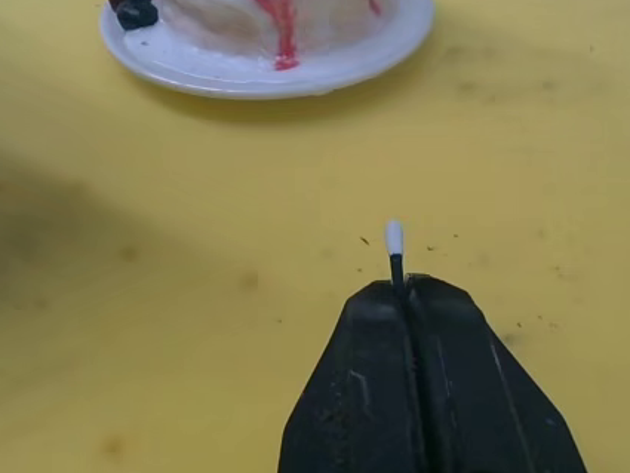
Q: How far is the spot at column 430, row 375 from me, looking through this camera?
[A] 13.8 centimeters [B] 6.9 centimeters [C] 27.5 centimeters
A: B
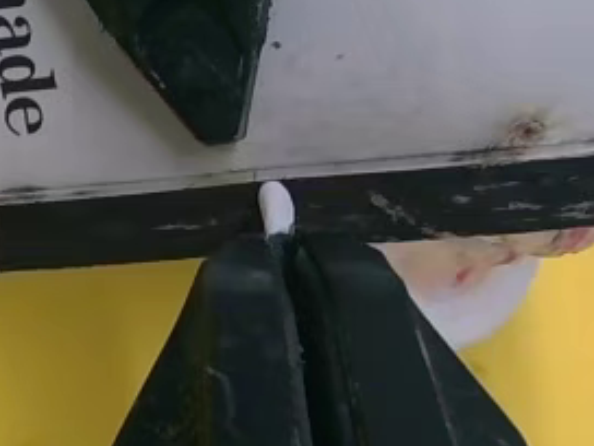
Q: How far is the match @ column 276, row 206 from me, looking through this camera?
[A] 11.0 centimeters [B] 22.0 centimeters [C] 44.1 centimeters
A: A
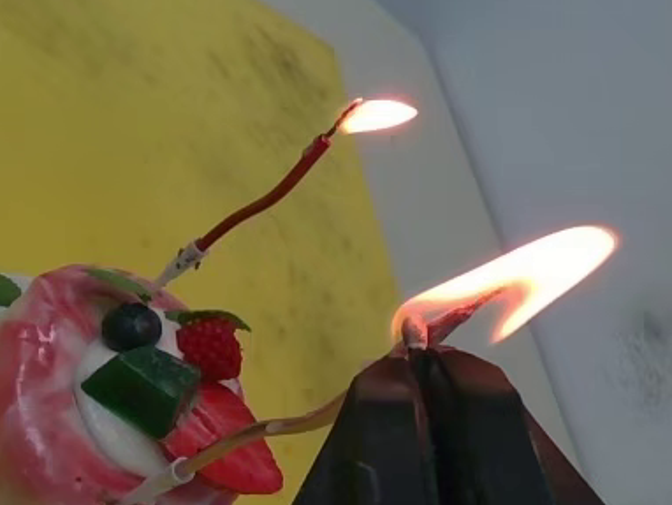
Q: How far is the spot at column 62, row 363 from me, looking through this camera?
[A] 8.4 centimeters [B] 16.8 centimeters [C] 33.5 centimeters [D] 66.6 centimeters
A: B
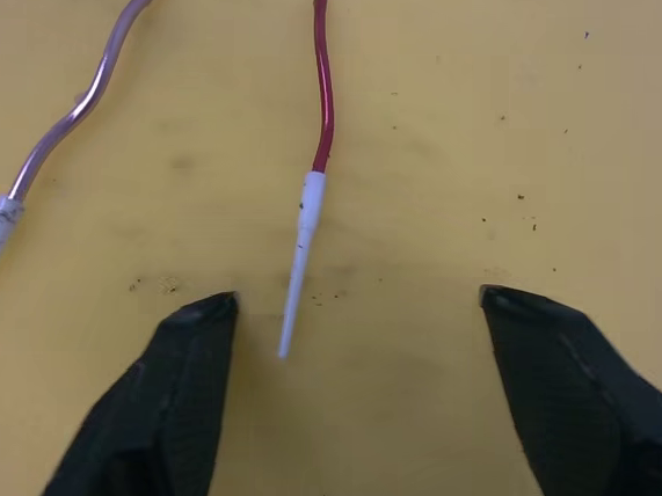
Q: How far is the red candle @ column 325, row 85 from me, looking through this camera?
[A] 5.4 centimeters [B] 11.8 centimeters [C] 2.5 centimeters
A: B
